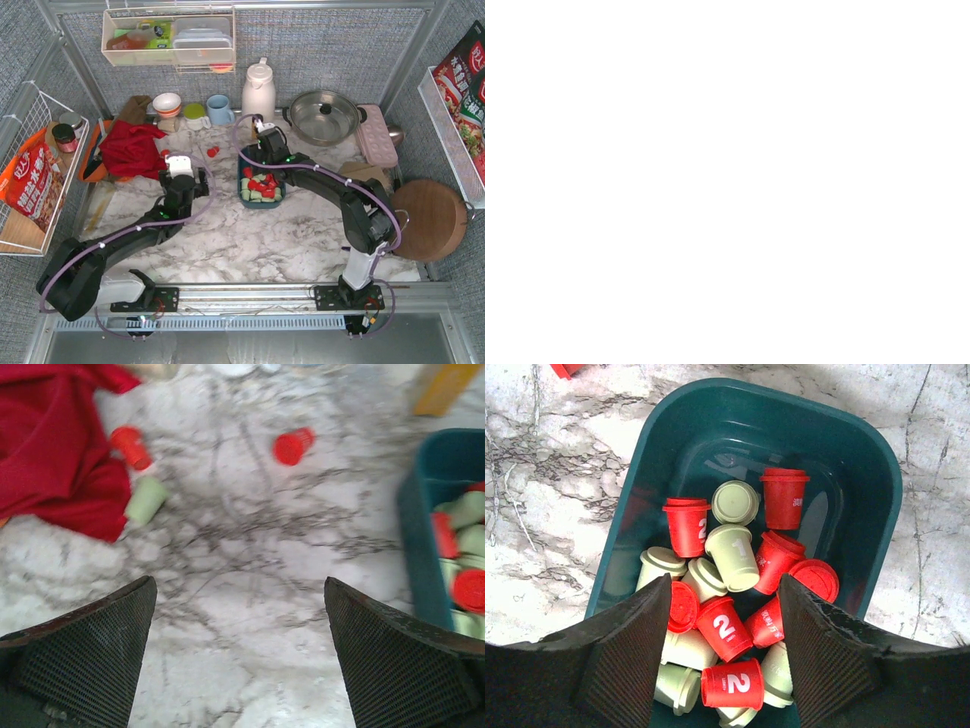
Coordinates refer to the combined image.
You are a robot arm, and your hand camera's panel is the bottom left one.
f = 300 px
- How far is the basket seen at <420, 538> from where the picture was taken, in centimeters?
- 25.7 cm from the camera.
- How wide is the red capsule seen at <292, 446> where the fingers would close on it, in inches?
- I'd estimate 1.3 in.
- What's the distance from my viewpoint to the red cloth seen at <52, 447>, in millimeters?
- 260 mm from the camera.
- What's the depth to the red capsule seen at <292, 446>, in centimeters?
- That's 31.4 cm.
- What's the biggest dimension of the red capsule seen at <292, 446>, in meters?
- 0.049 m or so.
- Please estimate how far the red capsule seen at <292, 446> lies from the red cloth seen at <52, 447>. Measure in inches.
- approx 9.0 in
